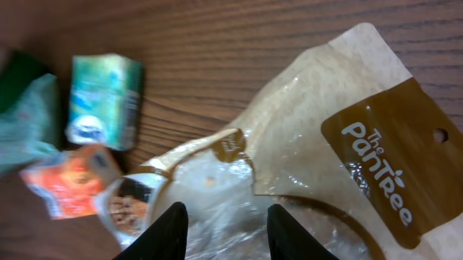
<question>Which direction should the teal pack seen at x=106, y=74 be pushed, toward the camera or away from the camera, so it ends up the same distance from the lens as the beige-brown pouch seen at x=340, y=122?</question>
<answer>toward the camera</answer>
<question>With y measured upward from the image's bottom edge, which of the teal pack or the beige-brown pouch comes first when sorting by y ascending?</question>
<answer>the beige-brown pouch</answer>
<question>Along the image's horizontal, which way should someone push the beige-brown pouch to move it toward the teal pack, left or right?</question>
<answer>left</answer>
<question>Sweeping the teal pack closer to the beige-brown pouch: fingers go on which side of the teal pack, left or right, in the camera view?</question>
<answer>left</answer>
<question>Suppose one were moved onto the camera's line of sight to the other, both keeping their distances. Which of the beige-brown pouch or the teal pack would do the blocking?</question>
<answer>the beige-brown pouch</answer>
